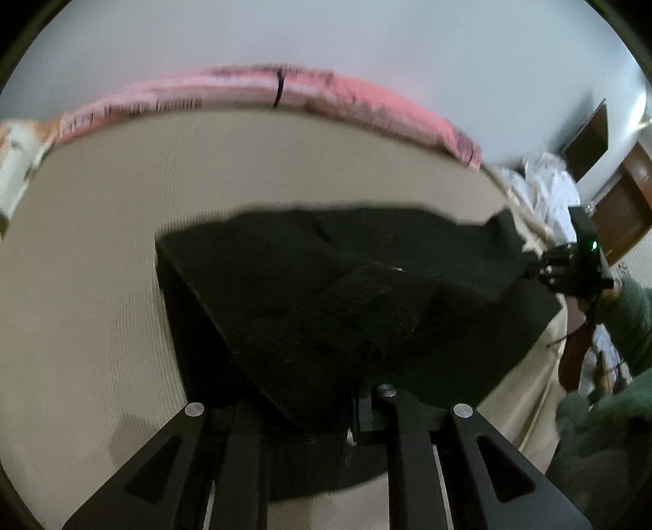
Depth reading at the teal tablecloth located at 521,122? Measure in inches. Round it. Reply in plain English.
This image doesn't seem to have a teal tablecloth in it.
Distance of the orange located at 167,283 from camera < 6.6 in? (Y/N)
I don't see the orange anywhere in the frame.
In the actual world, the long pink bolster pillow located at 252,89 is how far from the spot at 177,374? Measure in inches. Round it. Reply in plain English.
approx 15 in
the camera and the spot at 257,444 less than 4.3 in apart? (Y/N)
Y
